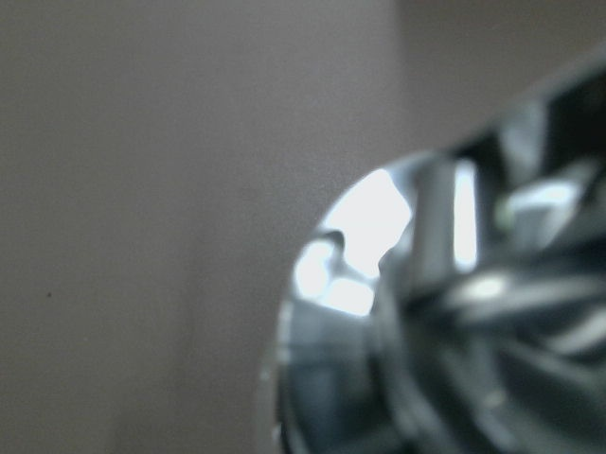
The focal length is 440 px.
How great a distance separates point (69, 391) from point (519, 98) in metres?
0.312

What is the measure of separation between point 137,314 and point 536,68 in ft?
1.007

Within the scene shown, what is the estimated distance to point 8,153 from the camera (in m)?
0.261

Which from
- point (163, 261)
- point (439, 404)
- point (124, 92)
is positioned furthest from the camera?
point (124, 92)

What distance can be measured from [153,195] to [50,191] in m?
0.058

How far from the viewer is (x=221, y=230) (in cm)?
23.7

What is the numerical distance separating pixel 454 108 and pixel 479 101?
0.020 m

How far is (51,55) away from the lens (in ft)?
1.006

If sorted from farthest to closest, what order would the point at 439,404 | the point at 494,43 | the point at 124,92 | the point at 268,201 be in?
the point at 494,43
the point at 124,92
the point at 268,201
the point at 439,404

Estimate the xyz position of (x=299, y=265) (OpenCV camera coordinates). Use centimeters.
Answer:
(-0.2, 2.1, 22.9)

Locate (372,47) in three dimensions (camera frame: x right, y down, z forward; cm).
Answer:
(5.0, -12.9, 31.8)

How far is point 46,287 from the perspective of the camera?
21.8 centimetres

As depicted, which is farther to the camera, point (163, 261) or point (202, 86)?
point (202, 86)

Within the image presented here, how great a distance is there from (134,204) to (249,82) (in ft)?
0.378

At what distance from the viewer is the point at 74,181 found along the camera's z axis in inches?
9.89

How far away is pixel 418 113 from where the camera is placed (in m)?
0.285

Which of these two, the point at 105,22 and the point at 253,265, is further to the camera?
the point at 105,22

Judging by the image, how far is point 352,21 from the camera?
0.334 m

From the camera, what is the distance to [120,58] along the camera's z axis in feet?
1.006

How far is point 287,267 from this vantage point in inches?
8.92

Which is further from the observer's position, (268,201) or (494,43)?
(494,43)

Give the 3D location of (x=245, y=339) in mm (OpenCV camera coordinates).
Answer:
(-28, 54, 207)

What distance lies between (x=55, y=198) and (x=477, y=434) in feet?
0.805
